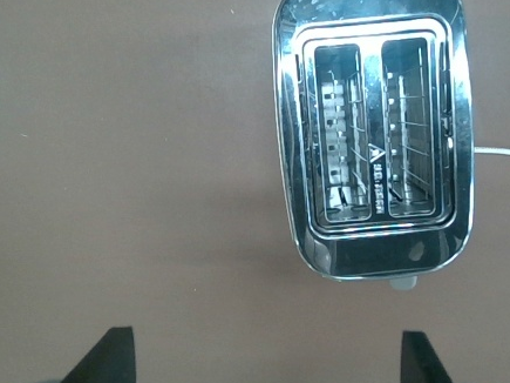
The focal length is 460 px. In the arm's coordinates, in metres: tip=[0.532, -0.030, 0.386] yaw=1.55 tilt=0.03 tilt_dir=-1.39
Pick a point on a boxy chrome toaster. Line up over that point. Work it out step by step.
Boxy chrome toaster: at (373, 86)
Spot straight below the gripper: (293, 216)
Error right in the picture ≈ 0.065 m
Error up in the picture ≈ 0.105 m
Picture right, in the arm's axes = (cos(yaw), sin(yaw)) = (cos(1.55), sin(1.55)) = (0.021, 1.000)
Picture up, in the arm's axes = (-sin(yaw), cos(yaw)) = (-1.000, 0.021)
Move = error right * picture right + error up * picture up = 0.065 * (0.021, 1.000) + 0.105 * (-1.000, 0.021) = (-0.104, 0.067) m
New position = tip + move = (0.532, -0.030) + (-0.104, 0.067) = (0.428, 0.037) m
Length of the move = sqrt((-0.104)^2 + 0.067^2) = 0.124 m
Lined up already (within 0.02 m)? 0.124 >= 0.02, so no
